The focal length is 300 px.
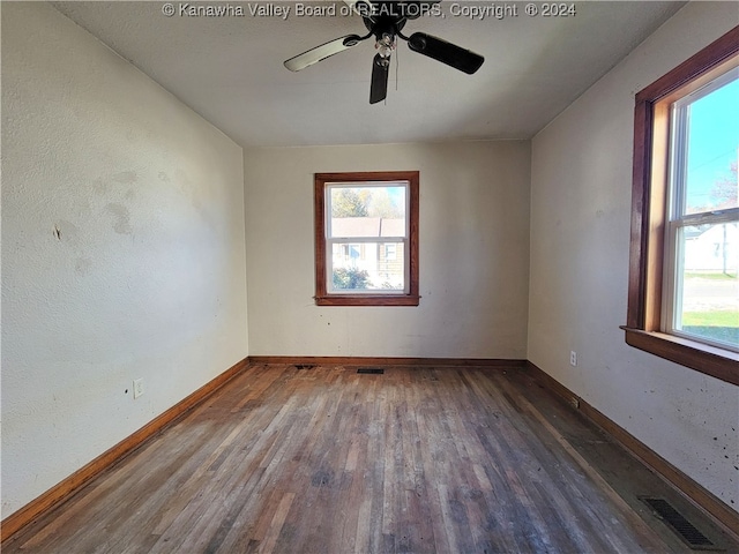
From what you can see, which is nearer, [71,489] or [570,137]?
[71,489]

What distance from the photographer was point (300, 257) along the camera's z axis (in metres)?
3.48

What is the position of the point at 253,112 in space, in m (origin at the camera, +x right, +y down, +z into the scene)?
(-1.00, -1.42, 2.60)

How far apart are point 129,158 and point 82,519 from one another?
6.48 feet

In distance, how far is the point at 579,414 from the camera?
2.33 metres

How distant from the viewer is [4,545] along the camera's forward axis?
1.27 m

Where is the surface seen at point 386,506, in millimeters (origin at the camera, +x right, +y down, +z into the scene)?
(82, 1122, 1477)

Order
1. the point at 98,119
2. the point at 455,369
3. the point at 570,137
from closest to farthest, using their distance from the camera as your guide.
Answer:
the point at 98,119 → the point at 570,137 → the point at 455,369

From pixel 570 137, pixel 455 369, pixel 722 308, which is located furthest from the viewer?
pixel 455 369

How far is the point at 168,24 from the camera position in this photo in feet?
5.34

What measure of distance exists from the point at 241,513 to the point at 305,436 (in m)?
0.66

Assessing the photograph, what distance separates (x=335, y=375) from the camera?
318cm

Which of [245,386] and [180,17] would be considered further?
[245,386]

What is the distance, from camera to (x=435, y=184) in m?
3.33

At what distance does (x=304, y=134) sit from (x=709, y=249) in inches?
123

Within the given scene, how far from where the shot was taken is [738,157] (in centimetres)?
139

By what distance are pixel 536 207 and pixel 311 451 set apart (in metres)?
3.06

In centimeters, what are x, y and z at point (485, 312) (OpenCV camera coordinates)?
(130, 39, 337)

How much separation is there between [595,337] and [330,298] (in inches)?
97.0

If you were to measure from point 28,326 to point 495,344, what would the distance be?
11.9 ft

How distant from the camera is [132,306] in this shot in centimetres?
196

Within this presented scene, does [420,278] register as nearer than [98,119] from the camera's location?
No

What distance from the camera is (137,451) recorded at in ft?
6.29
